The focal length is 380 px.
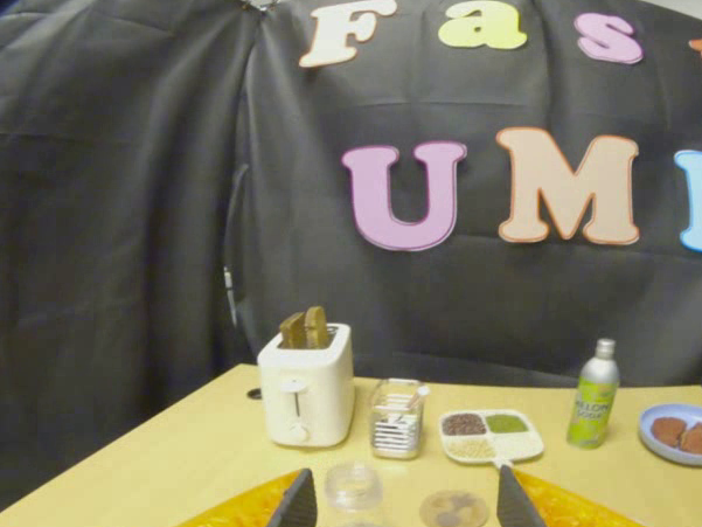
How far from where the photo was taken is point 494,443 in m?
0.476

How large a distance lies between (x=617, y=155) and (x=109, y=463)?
1.261 meters

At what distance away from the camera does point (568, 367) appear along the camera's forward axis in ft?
2.566

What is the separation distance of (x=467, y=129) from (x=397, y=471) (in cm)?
85.1

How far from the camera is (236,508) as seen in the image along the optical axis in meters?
0.095

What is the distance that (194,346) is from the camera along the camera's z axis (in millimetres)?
909

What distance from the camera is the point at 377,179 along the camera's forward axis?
37.36 inches

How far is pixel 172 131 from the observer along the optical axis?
86.5 cm

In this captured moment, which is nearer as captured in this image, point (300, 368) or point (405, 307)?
point (300, 368)

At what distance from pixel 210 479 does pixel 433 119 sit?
3.183ft

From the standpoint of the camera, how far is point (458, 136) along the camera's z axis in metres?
0.870

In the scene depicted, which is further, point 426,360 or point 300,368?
point 426,360

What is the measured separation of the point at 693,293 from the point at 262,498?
1.013 metres

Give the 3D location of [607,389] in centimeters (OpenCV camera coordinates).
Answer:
(35.7, 19.3, 41.9)

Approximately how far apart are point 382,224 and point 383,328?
301mm

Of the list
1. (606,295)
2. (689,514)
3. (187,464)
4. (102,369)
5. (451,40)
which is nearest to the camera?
(689,514)

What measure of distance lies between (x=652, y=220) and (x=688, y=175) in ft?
0.621

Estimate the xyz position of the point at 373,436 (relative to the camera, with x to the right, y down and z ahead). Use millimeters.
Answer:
(25, 282, 496)

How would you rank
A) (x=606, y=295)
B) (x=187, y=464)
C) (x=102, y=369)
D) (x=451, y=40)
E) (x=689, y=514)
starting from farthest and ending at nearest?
(x=451, y=40)
(x=606, y=295)
(x=102, y=369)
(x=187, y=464)
(x=689, y=514)

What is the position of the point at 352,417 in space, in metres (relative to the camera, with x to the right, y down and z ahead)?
(-0.005, 0.307, 0.621)

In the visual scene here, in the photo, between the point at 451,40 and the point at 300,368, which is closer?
the point at 300,368

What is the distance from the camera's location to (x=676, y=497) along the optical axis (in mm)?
258

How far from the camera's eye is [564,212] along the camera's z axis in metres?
0.785
